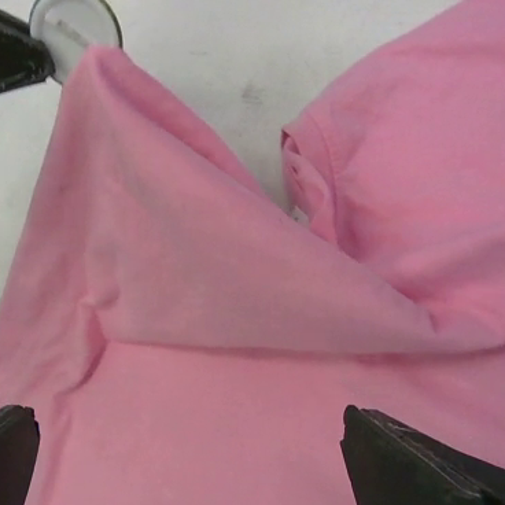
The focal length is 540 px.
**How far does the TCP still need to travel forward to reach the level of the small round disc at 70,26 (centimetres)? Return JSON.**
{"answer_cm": 17.4}

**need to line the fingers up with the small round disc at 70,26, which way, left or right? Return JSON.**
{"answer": "left"}

